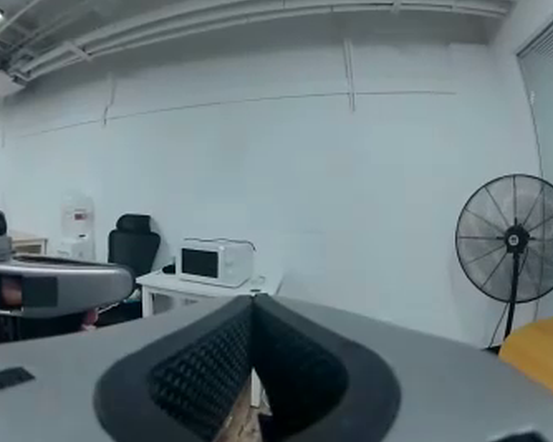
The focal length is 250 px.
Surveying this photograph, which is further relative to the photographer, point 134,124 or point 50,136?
point 50,136

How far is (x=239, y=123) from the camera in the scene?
208.3 cm

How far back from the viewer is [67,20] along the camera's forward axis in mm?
1737

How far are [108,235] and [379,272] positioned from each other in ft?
8.058

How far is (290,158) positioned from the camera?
2.028m

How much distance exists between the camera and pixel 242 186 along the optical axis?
2.097 m

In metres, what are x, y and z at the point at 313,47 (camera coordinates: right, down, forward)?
(0.376, -1.569, 1.958)

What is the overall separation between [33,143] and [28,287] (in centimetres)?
428.7

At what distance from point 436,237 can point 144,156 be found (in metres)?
2.723

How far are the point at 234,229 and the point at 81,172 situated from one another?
2010 millimetres

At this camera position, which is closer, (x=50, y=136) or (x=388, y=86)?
(x=388, y=86)

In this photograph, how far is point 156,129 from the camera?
87.38 inches

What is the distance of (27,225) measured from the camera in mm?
2631

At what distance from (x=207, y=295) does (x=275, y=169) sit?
1.113m

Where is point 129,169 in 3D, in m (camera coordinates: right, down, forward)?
(-1.499, -0.488, 2.282)

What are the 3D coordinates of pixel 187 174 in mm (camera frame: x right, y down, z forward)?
(-808, -410, 2177)

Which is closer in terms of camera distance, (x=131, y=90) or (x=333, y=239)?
(x=333, y=239)

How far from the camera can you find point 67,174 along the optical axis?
245.7 centimetres

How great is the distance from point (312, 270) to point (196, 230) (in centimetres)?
104.6

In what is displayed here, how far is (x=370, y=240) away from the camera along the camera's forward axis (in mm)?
1964

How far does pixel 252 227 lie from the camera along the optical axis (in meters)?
2.099
